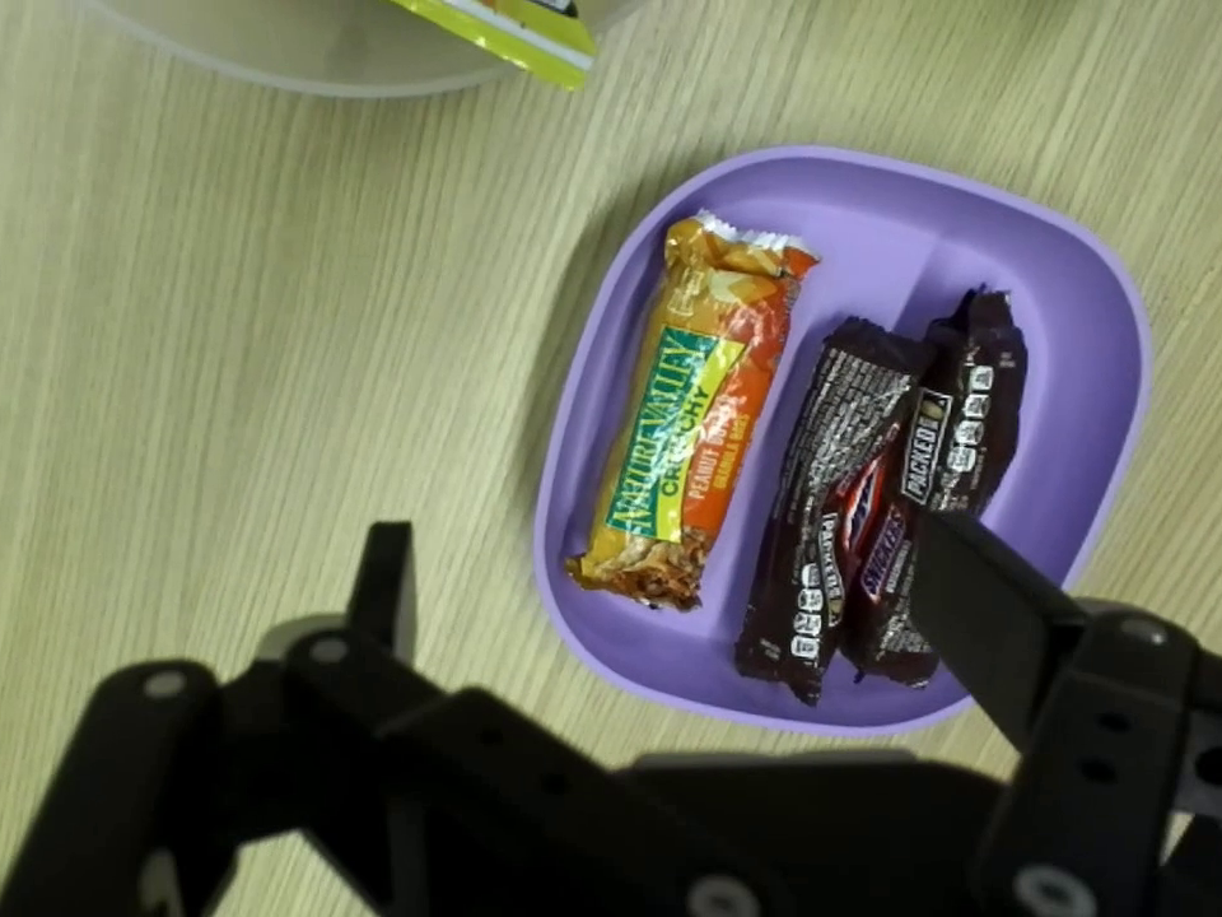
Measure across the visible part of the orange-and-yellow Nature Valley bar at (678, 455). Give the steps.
True size ≈ 12.2 cm
Endpoints: (635, 599), (745, 236)
Size in the image = √((745 - 635)² + (599 - 236)²) = 379 px
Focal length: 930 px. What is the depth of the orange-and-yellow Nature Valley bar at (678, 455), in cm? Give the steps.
Distance = focal length · true size / size in the image = 930 · 12.2 / 379 = 29.9 cm
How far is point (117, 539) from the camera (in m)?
0.31
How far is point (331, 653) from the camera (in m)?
0.11
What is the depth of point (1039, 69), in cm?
29.2
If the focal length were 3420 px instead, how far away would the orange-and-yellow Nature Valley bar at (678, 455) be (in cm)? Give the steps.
Distance = focal length · true size / size in the image = 3420 · 12.2 / 379 = 110.1 cm
